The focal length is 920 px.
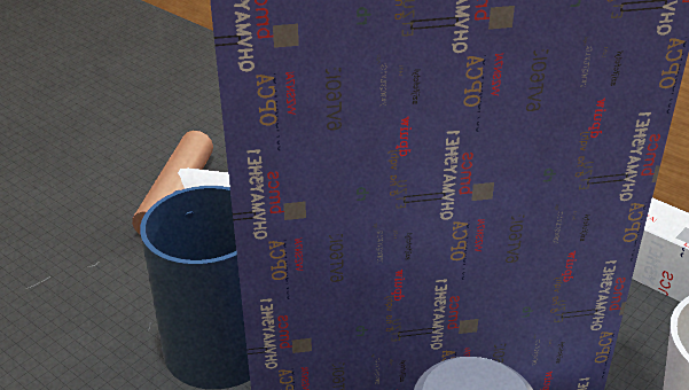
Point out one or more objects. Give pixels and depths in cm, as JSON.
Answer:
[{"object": "mug", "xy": [197, 287], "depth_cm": 51.2}]

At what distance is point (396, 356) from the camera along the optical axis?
0.47 m

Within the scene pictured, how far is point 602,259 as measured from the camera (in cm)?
45.5

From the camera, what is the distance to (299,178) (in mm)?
397

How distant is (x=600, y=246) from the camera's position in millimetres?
450

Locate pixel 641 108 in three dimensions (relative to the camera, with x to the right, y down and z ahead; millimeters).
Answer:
(129, -38, 404)

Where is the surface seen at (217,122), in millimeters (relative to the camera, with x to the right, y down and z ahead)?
(-112, -64, 810)

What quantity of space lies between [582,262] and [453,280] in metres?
0.07

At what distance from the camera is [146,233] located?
1.731ft

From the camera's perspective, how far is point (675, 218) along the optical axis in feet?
2.05

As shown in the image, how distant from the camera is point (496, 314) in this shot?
1.533ft

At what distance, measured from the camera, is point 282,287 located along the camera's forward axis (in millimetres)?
433
